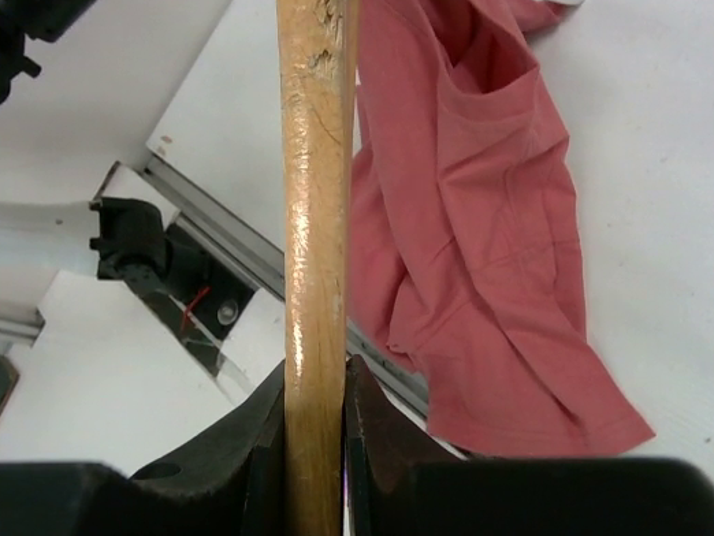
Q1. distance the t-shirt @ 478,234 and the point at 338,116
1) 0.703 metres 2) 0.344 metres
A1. 2

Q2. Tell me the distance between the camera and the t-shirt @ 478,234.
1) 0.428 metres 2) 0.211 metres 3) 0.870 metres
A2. 1

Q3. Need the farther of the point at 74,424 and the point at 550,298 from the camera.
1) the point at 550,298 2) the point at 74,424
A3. 2

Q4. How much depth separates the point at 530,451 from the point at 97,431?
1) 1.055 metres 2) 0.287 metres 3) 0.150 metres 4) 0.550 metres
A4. 2

